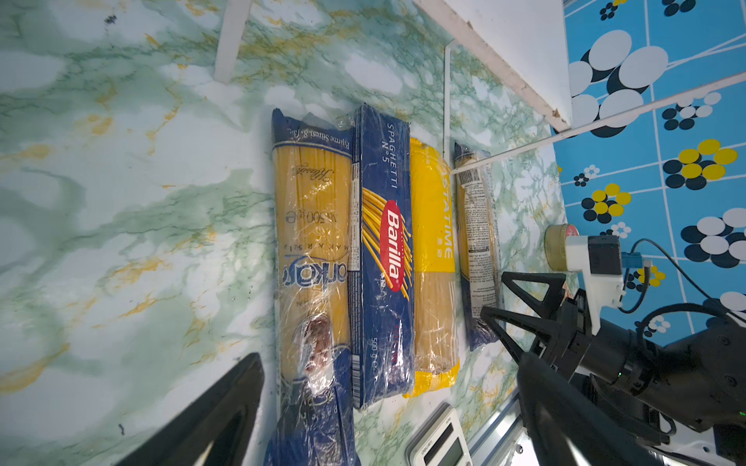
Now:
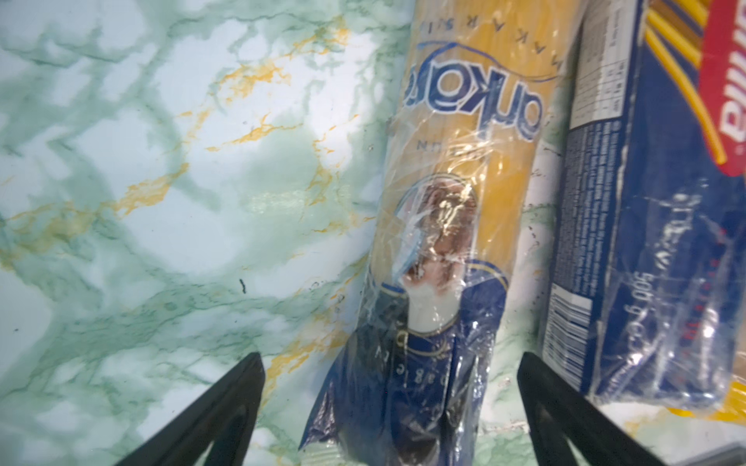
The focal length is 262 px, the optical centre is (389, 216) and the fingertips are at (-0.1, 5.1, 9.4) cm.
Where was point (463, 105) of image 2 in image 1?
[314, 281]
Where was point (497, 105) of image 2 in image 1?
[327, 276]
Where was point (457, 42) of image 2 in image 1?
[305, 255]
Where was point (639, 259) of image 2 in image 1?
[371, 332]
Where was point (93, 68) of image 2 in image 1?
out of view
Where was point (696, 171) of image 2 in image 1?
[384, 292]
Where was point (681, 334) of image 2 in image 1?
[391, 360]
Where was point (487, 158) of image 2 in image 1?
[329, 299]
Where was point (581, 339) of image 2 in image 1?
[358, 377]
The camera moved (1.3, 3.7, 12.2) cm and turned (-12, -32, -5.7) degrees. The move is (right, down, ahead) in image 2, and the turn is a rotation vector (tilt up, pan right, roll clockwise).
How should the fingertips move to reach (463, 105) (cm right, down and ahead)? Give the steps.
Match in image 1: (314, 281)
Lens distortion: small, but non-square pixels can throw off triangulation
Depth by eye ~ 9.7 cm
Right of the camera ~ 2.7 cm
Down from the camera ~ -3.8 cm
From the fingertips = (right, down, depth) - fingertips = (2.7, -3.8, 9.7) - (-0.1, 5.1, 9.4) = (2.8, -8.9, 0.3) cm
Between the fingers? no
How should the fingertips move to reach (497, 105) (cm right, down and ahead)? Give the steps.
Match in image 1: (327, 276)
Lens distortion: small, but non-square pixels can throw off triangulation
Depth by eye ~ 9.7 cm
Right of the camera ~ 4.0 cm
Down from the camera ~ -3.8 cm
From the fingertips = (right, down, depth) - fingertips = (4.0, -3.8, 9.7) - (-0.1, 5.1, 9.4) = (4.1, -8.9, 0.3) cm
Between the fingers? no
